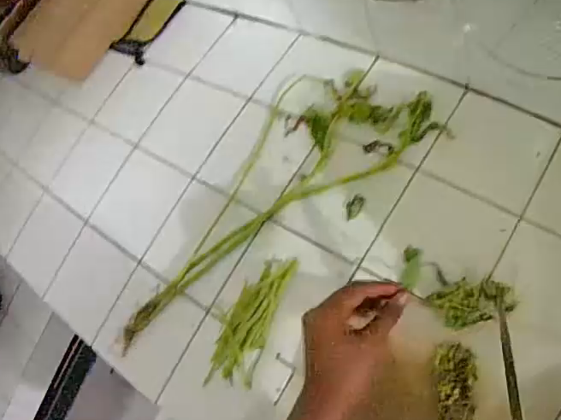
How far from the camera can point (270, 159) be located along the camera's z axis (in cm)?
78.1

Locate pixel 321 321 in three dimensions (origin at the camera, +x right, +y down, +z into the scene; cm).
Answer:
(3.8, 10.5, 49.3)

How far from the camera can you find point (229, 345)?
68.5cm

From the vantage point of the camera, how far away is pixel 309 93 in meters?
0.807

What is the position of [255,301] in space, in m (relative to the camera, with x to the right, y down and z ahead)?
(-0.035, 0.120, 0.696)

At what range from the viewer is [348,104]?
2.536ft

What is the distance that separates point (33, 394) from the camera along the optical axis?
3.545ft

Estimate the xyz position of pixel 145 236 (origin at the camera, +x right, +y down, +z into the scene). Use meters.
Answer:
(-0.210, 0.038, 0.805)

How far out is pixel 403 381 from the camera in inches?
22.47

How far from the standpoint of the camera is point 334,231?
2.311 feet

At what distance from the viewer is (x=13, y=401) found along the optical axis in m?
1.056

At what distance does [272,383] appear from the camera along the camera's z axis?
0.653m
